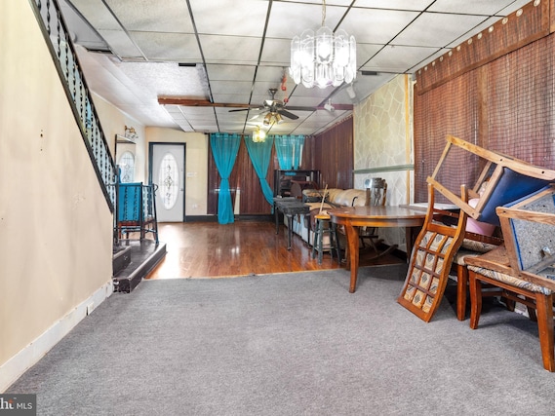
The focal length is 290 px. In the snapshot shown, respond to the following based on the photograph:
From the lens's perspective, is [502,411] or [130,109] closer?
[502,411]

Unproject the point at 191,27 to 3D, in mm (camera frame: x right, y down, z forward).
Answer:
(-842, -1774, 2856)

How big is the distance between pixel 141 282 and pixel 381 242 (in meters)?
3.41

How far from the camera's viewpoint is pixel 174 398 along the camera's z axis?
1342mm

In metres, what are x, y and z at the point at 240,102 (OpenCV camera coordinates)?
(-0.70, -2.01, 5.52)

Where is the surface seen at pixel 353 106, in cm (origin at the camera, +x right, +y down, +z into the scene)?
(148, -197, 561)

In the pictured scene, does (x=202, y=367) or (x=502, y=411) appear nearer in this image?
(x=502, y=411)

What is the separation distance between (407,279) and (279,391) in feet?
5.27

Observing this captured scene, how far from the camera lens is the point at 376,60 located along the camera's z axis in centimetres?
357

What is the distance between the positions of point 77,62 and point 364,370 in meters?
2.97

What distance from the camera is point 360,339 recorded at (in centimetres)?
187

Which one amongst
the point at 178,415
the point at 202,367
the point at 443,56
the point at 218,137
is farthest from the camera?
the point at 218,137

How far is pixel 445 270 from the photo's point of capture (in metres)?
2.12

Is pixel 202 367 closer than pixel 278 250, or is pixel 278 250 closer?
pixel 202 367

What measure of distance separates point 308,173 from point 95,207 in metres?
6.10

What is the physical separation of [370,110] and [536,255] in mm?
3844

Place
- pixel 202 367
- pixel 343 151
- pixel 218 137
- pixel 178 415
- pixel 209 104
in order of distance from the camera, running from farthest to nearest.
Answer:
pixel 218 137 > pixel 343 151 > pixel 209 104 > pixel 202 367 > pixel 178 415

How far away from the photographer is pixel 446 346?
1779 mm

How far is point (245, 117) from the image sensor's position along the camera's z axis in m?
6.58

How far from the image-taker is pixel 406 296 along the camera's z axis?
243 centimetres

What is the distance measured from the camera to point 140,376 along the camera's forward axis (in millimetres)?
1510

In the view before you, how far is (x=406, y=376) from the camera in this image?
149 centimetres

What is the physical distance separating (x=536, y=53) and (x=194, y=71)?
3.80 meters
